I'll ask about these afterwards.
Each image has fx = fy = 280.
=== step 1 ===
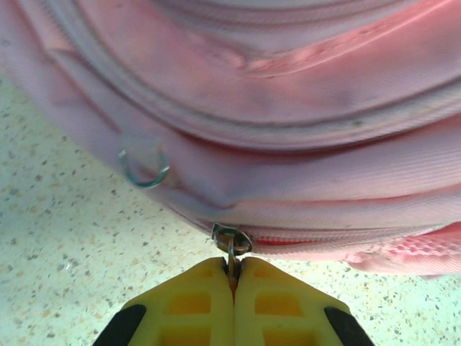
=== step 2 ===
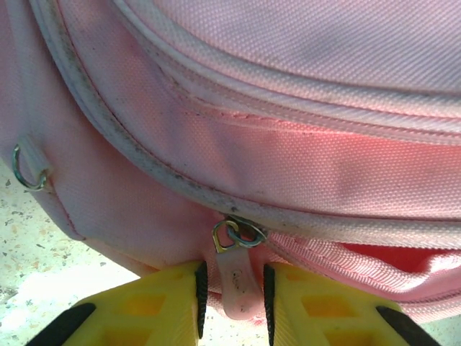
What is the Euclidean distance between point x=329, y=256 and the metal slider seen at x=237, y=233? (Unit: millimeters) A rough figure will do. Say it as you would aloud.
twenty-seven millimetres
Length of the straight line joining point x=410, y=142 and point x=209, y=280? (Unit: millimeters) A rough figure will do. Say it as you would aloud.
seventy millimetres
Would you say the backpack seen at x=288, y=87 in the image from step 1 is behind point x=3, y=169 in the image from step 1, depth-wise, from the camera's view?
no
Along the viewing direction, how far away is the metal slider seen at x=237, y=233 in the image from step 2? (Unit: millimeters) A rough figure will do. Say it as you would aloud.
eighty-one millimetres
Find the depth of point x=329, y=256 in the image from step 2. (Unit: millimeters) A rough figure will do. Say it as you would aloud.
eighty millimetres
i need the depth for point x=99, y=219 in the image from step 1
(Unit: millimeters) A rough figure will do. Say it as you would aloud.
one hundred sixty-three millimetres
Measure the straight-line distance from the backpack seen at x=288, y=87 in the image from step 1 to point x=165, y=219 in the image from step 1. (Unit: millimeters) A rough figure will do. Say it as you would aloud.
one hundred nine millimetres
